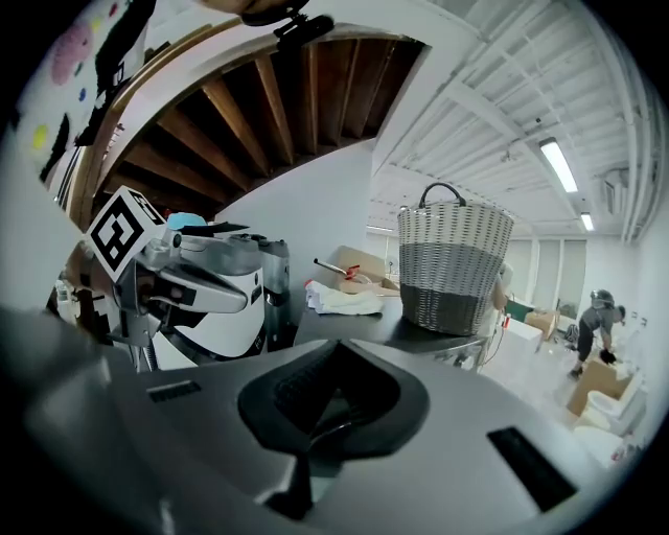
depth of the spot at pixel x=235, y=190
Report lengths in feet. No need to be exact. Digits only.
5

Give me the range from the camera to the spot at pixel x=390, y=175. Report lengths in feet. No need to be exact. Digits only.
8

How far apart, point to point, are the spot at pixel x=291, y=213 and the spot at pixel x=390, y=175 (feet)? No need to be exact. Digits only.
7

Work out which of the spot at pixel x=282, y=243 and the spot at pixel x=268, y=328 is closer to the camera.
spot at pixel x=268, y=328

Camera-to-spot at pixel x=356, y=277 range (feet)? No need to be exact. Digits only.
4

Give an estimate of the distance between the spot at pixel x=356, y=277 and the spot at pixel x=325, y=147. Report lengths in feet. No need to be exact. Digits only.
5

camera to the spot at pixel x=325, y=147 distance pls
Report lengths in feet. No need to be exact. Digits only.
5

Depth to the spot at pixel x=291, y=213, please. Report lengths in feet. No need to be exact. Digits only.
5

